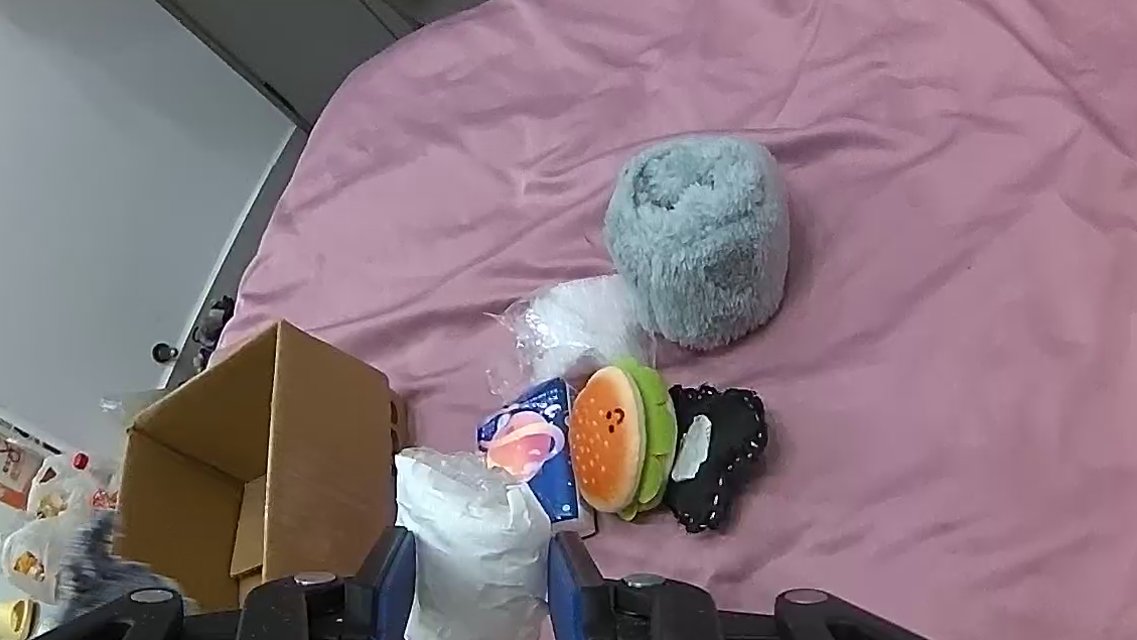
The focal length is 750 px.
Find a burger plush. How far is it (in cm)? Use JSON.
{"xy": [624, 424], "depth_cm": 27.1}
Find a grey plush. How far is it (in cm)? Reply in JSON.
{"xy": [698, 216], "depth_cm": 27.6}
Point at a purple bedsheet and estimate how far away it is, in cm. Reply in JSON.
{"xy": [1005, 370], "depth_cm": 22.0}
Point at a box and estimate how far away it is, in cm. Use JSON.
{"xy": [205, 457], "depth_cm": 45.1}
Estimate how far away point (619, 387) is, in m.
0.28
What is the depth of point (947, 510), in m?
0.21
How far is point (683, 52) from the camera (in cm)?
41.1
